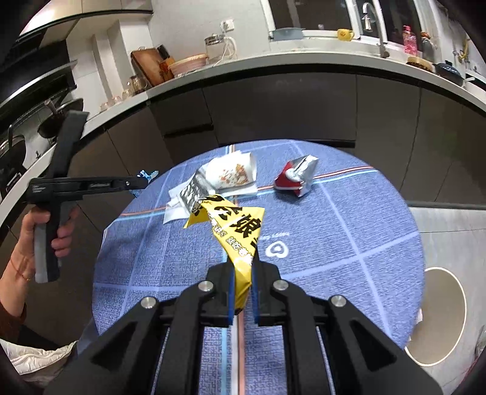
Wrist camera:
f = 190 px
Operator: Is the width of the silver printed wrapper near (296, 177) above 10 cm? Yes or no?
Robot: no
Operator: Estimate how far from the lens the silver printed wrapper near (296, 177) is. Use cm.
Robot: 26.7 cm
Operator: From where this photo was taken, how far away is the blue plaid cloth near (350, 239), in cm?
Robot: 21.3 cm
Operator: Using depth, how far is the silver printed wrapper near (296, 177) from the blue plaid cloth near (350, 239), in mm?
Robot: 117 mm
